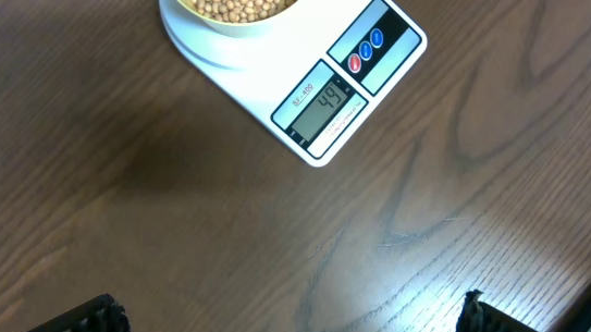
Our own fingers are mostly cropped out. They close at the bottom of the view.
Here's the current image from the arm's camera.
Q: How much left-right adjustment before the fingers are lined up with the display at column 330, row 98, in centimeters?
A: right: 3.2 centimeters
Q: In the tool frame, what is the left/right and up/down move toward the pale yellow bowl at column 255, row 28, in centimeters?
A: left: 2.7 centimeters / up: 6.9 centimeters
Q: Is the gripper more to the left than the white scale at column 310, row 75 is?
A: yes
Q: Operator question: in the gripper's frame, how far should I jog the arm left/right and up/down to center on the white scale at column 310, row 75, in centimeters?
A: right: 1.5 centimeters / up: 3.3 centimeters
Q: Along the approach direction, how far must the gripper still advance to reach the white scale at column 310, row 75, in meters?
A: 0.240 meters
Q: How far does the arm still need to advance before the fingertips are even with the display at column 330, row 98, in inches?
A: 9.2 inches
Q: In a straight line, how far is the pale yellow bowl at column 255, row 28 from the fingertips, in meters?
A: 0.222 meters
